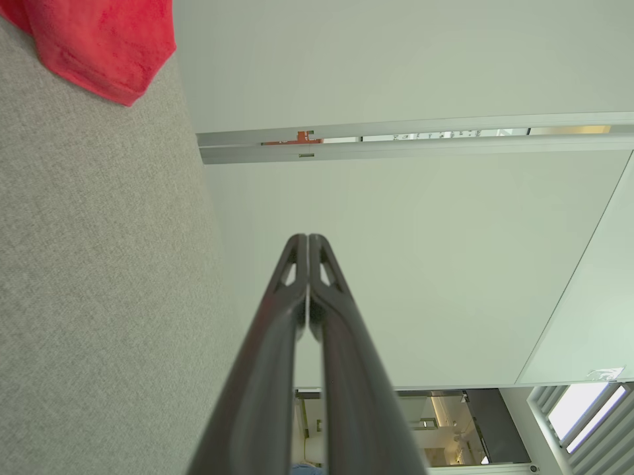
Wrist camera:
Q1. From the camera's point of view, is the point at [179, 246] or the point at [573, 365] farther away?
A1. The point at [573, 365].

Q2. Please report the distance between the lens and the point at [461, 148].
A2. 71.5 centimetres.

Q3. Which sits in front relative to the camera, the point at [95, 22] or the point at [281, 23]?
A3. The point at [95, 22].

